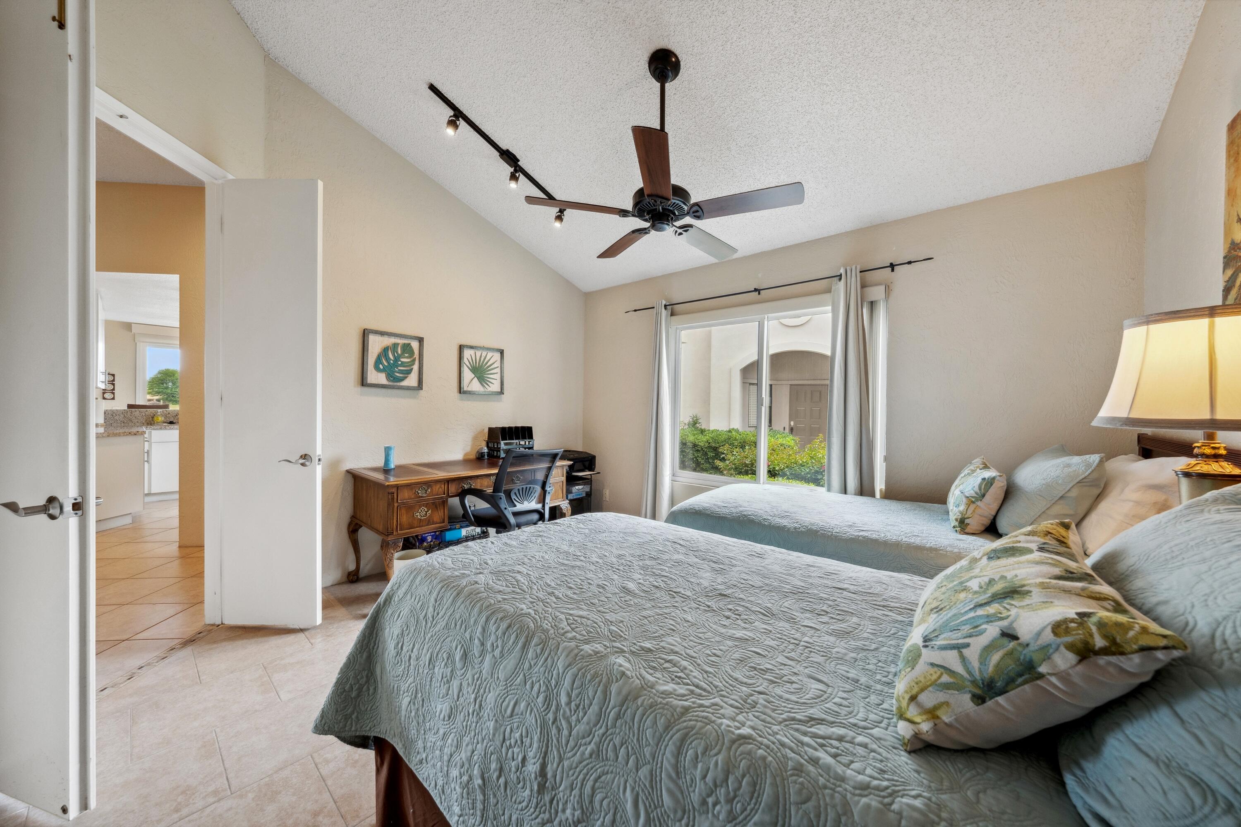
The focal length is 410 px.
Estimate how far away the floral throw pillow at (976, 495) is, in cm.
200.7
